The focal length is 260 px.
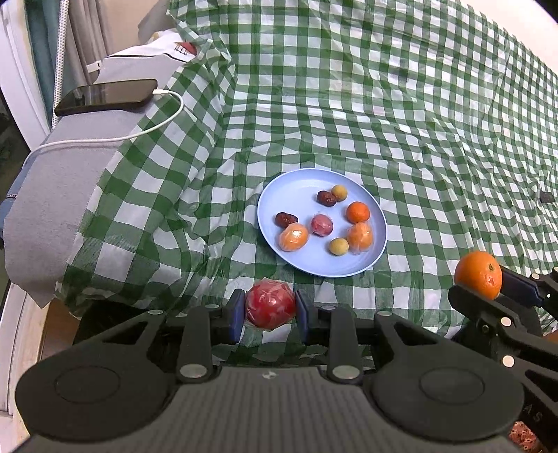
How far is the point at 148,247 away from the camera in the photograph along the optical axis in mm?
236

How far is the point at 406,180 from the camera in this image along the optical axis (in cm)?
47.5

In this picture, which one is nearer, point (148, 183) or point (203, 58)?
point (148, 183)

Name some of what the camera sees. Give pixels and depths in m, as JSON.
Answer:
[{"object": "wrapped red fruit", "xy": [270, 308], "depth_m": 0.136}, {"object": "checked cloth", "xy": [419, 104], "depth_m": 0.586}, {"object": "blue plate", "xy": [276, 187], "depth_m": 0.407}]

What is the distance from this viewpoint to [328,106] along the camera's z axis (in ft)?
1.97

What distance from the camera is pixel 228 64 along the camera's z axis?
0.53 metres

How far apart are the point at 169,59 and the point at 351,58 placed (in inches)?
17.88

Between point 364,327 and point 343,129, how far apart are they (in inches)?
21.59

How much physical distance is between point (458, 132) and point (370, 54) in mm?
347

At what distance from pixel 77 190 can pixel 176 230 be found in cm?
13.0

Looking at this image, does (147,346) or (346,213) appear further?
(346,213)

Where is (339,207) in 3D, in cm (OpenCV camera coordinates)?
(11.1, -4.0, 41.4)

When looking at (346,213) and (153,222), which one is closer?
(153,222)

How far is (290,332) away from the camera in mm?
298

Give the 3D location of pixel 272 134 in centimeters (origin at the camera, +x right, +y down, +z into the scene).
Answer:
(0.3, -20.3, 51.3)

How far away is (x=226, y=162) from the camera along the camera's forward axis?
0.43 m

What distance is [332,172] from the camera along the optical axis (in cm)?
42.7

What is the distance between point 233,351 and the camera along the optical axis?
0.933 feet
